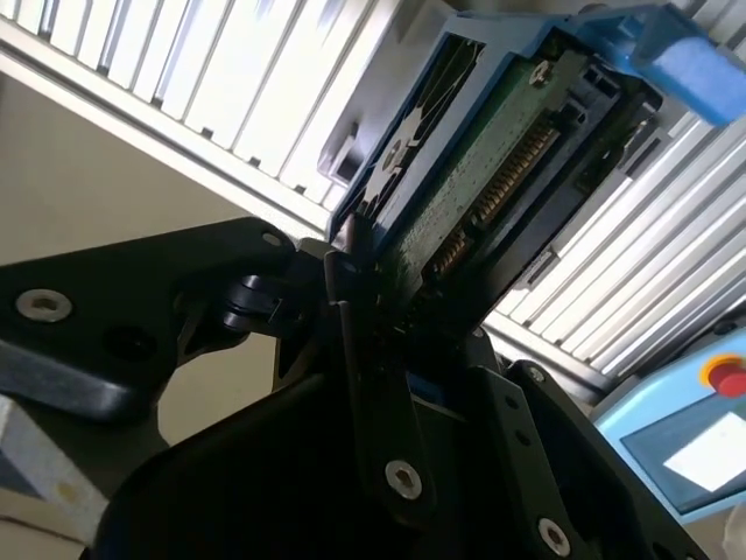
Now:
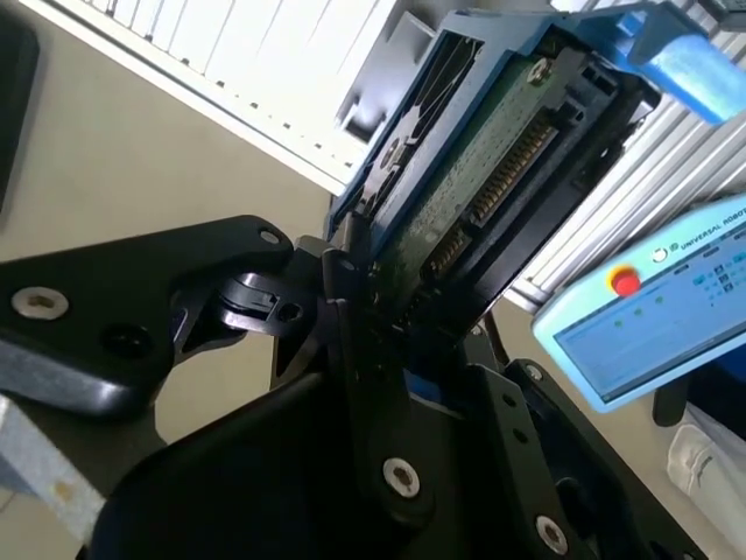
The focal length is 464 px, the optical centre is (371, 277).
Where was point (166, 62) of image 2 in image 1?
[76, 72]
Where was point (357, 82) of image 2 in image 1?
[352, 105]
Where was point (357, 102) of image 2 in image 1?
[355, 130]
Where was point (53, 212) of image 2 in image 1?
[20, 231]
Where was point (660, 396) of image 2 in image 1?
hidden
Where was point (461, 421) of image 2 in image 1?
on the gripper
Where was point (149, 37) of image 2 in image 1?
[49, 36]
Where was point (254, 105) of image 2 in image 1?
[207, 134]
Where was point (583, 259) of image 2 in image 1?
[660, 338]
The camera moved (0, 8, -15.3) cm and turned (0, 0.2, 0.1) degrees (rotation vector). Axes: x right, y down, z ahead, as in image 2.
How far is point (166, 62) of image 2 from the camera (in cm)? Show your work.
In image 1: (76, 72)
Lens distortion: small
With the camera's turn undone = (76, 72) rotated by (0, -0.2, -0.1) degrees = (73, 72)
Parallax in x = 73 - 166 = -93 px
Pixels from centre = 73 - 371 = -298 px
Depth = (focal length * move right - pixels from centre * move ahead) / parallax = (464 * 0 - (-298) * (-15.3)) / (-93) = (0 - 4559.4) / (-93) = -4559.4 / (-93) = 49.0 cm
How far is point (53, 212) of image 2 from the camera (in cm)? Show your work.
In image 1: (20, 231)
Lens distortion: small
With the camera's turn undone = (20, 231) rotated by (0, -0.2, -0.1) degrees = (17, 231)
Parallax in x = 17 - 53 = -36 px
Pixels from centre = 17 - 371 = -354 px
Depth = (focal length * move right - pixels from centre * move ahead) / parallax = (464 * 0 - (-354) * (-15.3)) / (-36) = (0 - 5416.2) / (-36) = -5416.2 / (-36) = 150.4 cm
